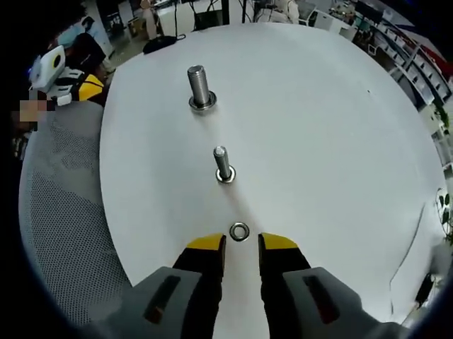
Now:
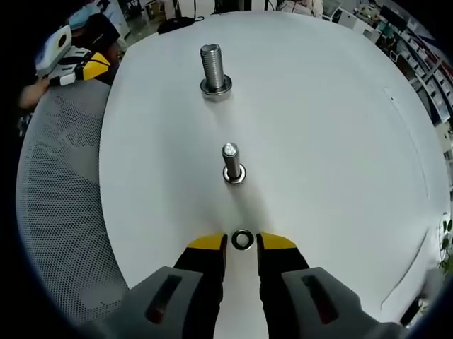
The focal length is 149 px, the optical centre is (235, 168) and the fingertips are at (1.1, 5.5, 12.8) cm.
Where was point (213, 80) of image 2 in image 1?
[200, 97]
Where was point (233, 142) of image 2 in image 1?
[222, 145]
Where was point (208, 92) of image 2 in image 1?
[196, 108]
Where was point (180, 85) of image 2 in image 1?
[169, 100]
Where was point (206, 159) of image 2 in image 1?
[199, 164]
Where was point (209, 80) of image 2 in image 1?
[196, 97]
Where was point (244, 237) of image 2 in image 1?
[240, 229]
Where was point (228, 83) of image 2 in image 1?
[213, 99]
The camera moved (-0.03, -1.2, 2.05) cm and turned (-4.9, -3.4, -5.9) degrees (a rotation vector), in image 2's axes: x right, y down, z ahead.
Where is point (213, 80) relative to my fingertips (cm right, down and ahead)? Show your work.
Match in image 1: (200, 97)
Lens distortion: too large to triangulate
Depth ~ 13.8 cm
Right of the camera ~ -2.3 cm
Down from the camera ~ -9.3 cm
From the fingertips = (right, down, depth) - fingertips = (-2.3, -9.3, 13.8) - (1.1, 5.5, 12.8) = (-3.4, -14.8, 1.0) cm
Would closing now pinch that exact spot? no
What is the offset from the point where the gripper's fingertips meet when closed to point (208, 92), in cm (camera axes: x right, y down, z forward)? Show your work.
Match in image 1: (196, 108)
Lens distortion: small
Corrected for the turn = (196, 108) rotated by (4.9, 3.4, 5.9) degrees = (211, 90)
Shift in x = 211 - 208 = 3 px, too small to triangulate
Depth ~ 14.9 cm
Right of the camera ~ -3.0 cm
Down from the camera ~ -8.4 cm
From the fingertips = (right, down, depth) - fingertips = (-3.0, -8.4, 14.9) - (1.1, 5.5, 12.8) = (-4.1, -13.9, 2.1) cm
Would closing now pinch that exact spot? no
